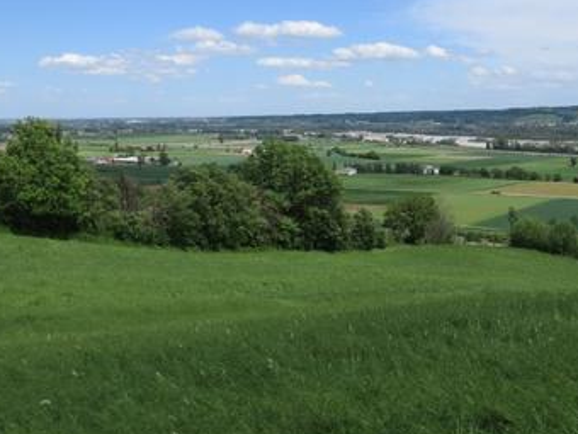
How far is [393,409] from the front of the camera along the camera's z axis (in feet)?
24.8

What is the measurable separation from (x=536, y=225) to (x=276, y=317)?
174 feet

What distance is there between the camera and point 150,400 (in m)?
9.43

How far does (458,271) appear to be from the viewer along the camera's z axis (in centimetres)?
4091

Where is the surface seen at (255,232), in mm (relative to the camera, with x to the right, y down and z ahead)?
(-2295, 1052, 50773)

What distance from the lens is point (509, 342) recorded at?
10212mm

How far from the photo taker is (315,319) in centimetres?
1486

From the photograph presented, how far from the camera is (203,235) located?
4974cm

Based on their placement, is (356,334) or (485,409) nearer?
(485,409)

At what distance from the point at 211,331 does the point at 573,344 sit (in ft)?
24.2

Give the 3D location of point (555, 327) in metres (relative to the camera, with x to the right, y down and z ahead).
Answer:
(4.27, 1.78, 10.99)

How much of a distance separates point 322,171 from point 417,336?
4410 centimetres

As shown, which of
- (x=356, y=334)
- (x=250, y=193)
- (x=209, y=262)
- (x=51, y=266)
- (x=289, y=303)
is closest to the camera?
(x=356, y=334)

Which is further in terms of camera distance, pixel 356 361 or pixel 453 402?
pixel 356 361

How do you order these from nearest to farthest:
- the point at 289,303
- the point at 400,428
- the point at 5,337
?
the point at 400,428, the point at 5,337, the point at 289,303

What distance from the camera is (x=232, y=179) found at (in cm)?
5128

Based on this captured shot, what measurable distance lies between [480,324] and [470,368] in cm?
331

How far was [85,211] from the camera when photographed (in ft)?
161

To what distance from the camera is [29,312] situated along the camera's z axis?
68.4ft

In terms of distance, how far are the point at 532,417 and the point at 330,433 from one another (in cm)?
203

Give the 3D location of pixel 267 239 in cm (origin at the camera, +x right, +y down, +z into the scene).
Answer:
(-149, 159, 5231)

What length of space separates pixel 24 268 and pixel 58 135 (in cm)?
2219
